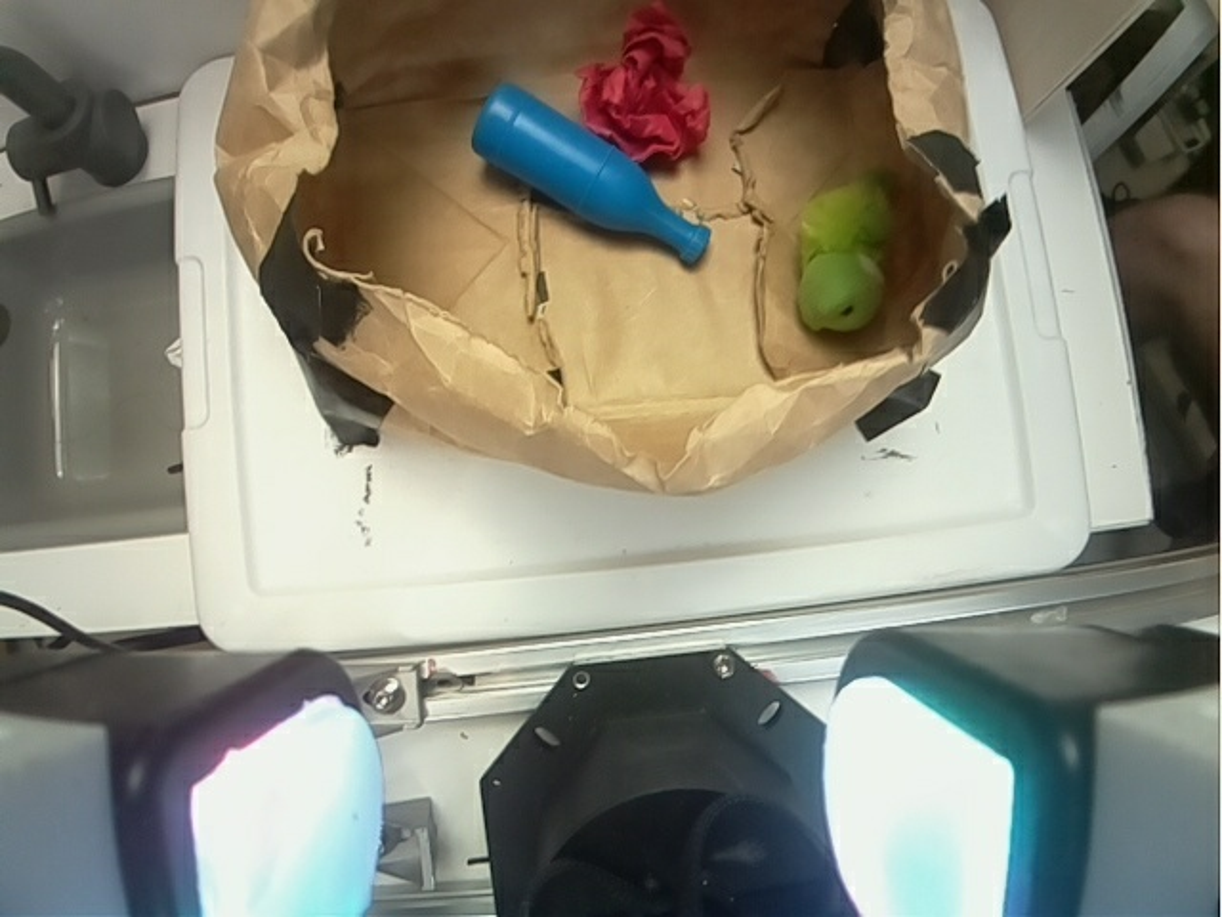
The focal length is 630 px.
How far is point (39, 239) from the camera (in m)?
0.319
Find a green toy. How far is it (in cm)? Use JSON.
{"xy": [841, 268], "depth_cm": 25.5}
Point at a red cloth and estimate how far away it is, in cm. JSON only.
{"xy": [652, 94], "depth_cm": 26.6}
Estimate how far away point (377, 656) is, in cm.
28.1
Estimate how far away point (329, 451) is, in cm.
28.6
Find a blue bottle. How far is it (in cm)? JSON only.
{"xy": [581, 172], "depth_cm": 26.6}
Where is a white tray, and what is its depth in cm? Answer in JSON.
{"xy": [573, 554], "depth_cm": 27.9}
